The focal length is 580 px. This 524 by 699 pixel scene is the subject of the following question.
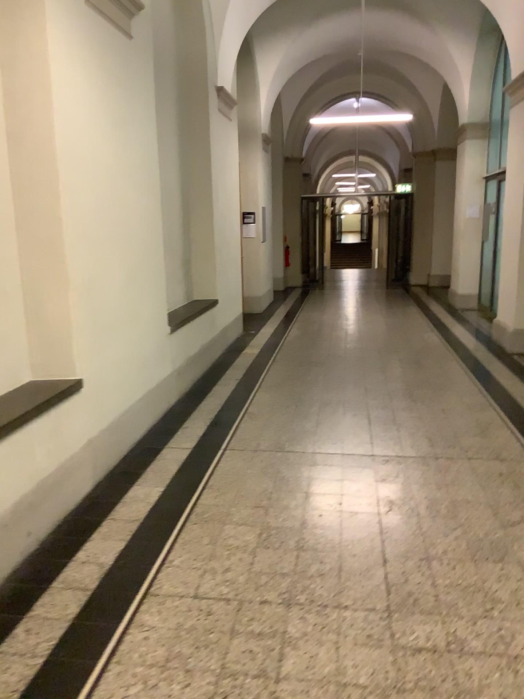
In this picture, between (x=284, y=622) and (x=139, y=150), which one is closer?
(x=284, y=622)

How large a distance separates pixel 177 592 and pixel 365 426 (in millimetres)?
2332

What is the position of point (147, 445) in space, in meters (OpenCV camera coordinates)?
(-0.81, 0.74, 4.17)

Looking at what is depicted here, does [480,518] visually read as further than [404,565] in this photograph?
Yes

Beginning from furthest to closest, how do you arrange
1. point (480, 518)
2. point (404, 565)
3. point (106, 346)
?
point (106, 346)
point (480, 518)
point (404, 565)

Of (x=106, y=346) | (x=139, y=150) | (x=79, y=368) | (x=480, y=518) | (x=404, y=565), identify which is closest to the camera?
(x=404, y=565)

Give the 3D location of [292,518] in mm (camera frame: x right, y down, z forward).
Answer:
(165, 937, 3080)

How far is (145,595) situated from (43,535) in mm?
783

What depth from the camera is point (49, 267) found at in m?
3.15

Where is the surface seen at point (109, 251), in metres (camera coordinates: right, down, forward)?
(-0.97, -0.58, 3.71)

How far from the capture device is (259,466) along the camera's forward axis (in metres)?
3.74

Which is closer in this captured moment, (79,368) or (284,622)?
(284,622)

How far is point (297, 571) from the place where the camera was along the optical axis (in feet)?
8.57

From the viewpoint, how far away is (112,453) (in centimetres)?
385

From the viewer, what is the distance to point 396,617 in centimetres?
229

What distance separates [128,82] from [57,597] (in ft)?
10.7

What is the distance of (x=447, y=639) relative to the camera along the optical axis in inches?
85.5

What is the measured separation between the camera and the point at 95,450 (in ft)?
11.7

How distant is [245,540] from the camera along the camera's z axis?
2.87 m

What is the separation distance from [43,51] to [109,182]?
2.94 ft

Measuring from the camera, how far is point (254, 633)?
2.21 m

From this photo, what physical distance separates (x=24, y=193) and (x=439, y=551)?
2.77m

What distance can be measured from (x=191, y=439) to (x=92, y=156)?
2.04m
